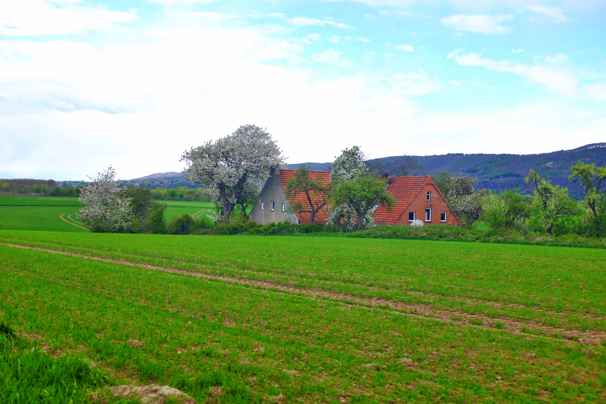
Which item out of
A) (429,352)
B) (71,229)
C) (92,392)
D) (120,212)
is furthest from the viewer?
(71,229)

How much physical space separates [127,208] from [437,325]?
163 ft

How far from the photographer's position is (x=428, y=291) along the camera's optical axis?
42.6ft

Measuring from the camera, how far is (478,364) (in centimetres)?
701

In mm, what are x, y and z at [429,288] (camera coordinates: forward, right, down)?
(13328, 4155, 2833)

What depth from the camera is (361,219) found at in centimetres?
4184

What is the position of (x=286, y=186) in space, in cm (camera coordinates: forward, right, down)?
(4859, -194, -181)

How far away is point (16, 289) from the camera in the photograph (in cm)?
1155

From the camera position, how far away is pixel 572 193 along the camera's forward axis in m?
65.7

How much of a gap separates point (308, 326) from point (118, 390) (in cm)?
449

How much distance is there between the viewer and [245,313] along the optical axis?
32.2 feet

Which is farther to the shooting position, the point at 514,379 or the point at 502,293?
the point at 502,293

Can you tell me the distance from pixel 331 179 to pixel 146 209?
30.2 metres

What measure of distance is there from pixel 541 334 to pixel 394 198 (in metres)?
36.5

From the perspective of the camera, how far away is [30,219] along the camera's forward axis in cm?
6575

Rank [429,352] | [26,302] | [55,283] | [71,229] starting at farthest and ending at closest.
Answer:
[71,229], [55,283], [26,302], [429,352]

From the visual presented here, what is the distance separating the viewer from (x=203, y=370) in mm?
6457

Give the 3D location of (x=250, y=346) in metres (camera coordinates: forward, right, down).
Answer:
(7.56, -0.98, 2.69)

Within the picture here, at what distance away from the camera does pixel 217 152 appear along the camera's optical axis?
51844 millimetres

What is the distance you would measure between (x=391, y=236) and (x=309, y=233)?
28.6ft

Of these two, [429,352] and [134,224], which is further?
[134,224]

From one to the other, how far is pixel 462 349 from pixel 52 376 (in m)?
6.78
